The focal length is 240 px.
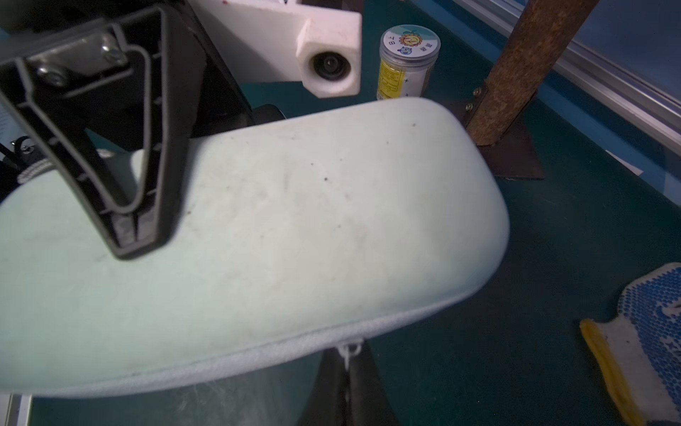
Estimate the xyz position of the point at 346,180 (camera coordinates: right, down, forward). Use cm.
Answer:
(0.2, -0.6, 8.0)

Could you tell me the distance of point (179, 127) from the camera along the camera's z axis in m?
0.09

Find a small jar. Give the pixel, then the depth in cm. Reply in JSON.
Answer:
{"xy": [405, 63], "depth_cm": 33.6}

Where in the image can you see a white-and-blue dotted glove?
(649, 332)

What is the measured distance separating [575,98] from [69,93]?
554mm

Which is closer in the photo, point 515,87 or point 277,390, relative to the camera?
point 277,390

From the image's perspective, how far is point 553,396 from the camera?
0.22 metres

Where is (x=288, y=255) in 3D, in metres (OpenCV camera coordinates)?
(-0.016, 0.015, 0.071)

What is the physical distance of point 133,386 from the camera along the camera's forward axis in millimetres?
72

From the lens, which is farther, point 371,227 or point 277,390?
point 277,390

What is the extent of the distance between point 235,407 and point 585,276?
1.264 feet

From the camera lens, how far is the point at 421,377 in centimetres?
22.6

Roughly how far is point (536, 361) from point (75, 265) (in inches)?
13.24

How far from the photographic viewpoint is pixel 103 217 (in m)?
0.07

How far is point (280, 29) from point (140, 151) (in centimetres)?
8.2

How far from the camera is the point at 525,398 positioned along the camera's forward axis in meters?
0.22

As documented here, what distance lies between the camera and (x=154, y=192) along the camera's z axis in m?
0.08

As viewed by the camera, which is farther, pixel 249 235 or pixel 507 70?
pixel 507 70

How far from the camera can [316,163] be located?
84 millimetres
